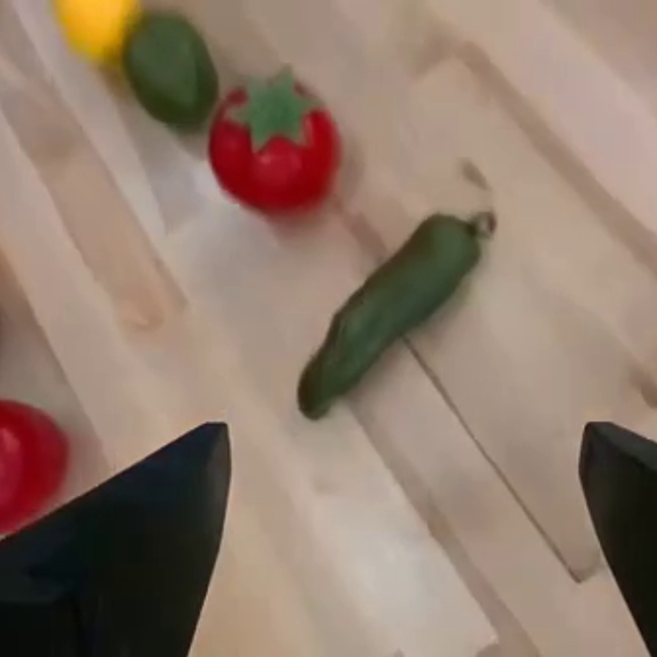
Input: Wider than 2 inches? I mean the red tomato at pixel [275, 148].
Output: Yes
